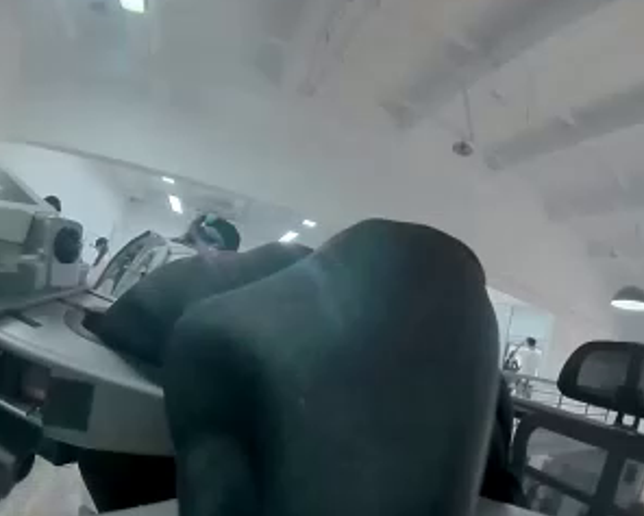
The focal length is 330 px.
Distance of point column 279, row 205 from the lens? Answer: I'd estimate 3.673m.
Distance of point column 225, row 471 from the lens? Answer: I'd estimate 0.058m.
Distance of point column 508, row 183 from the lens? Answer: I'd estimate 4.090m.
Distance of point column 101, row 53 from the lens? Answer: I'd estimate 2.916m.
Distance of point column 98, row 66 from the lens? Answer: I'd estimate 2.952m.
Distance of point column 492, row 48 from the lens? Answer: I'd estimate 2.475m.
